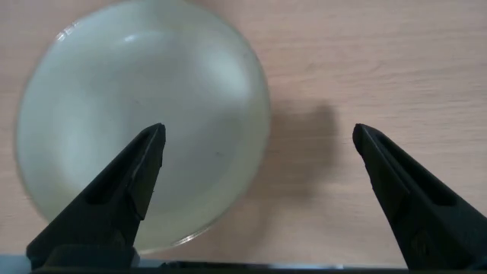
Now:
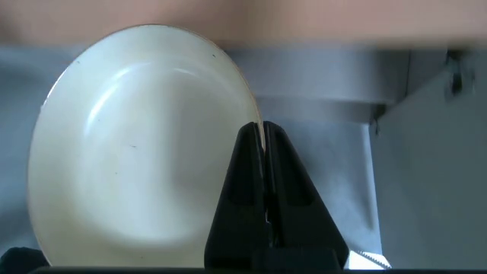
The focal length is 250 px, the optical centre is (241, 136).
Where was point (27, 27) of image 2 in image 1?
out of view
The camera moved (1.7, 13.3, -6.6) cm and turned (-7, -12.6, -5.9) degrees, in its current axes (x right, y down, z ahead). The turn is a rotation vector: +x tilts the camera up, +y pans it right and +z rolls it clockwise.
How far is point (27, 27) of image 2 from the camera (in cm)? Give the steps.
Match in image 1: out of view, so can't triangulate
Estimated depth ≈ 32.8 cm
